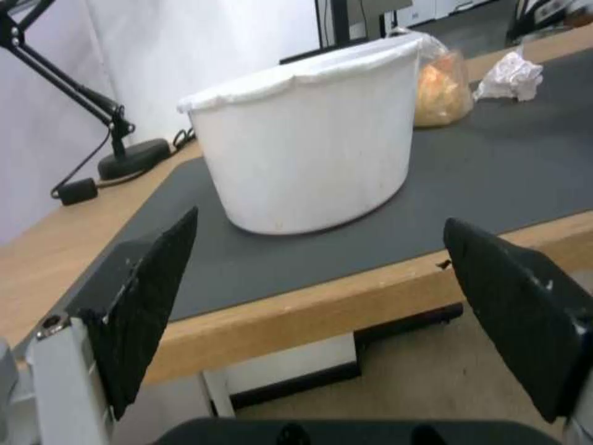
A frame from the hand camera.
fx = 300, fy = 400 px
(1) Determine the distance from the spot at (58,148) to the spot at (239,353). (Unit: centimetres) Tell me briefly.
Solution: That's roughly 81.2 cm.
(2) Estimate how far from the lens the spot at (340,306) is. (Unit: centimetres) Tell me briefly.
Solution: Roughly 18.8 cm from the viewpoint.
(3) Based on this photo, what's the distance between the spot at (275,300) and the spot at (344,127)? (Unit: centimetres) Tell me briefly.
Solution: That's roughly 9.9 cm.
